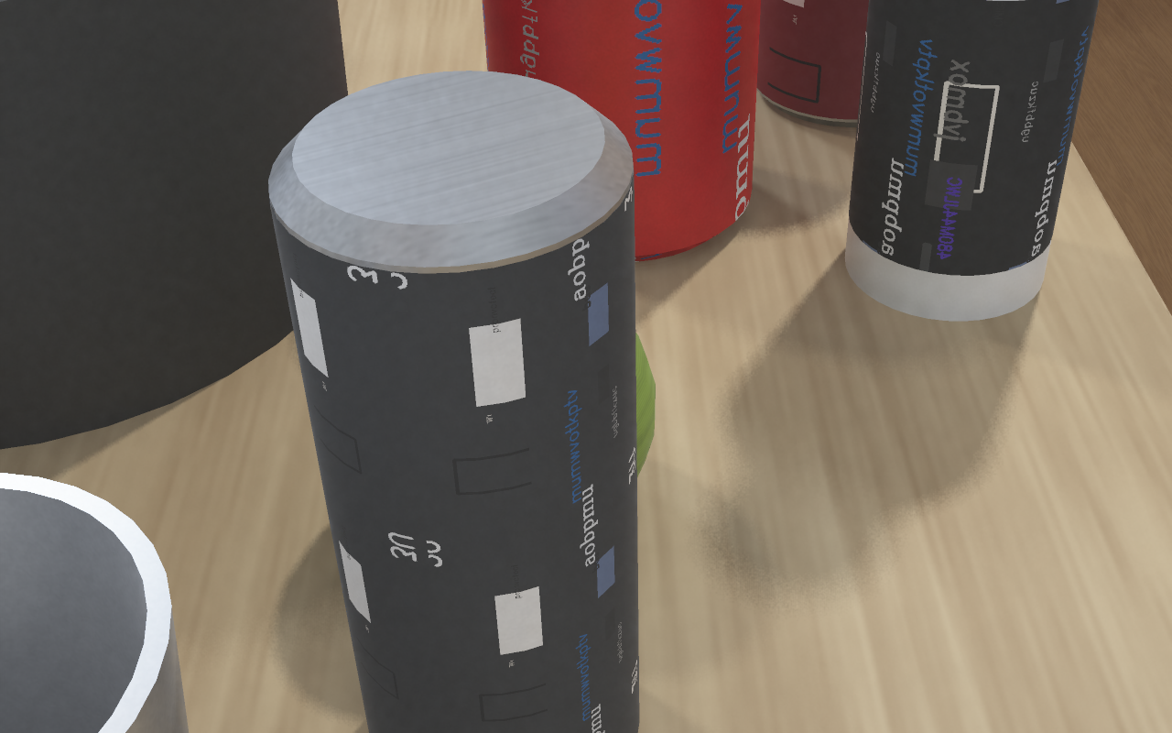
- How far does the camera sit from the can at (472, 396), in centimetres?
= 20.6
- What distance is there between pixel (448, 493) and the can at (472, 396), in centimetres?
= 1.9
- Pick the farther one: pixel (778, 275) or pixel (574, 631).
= pixel (778, 275)
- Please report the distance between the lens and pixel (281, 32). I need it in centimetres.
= 36.2
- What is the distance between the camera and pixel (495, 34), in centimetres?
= 39.8
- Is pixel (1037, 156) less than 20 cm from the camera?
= no
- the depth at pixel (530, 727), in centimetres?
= 25.2
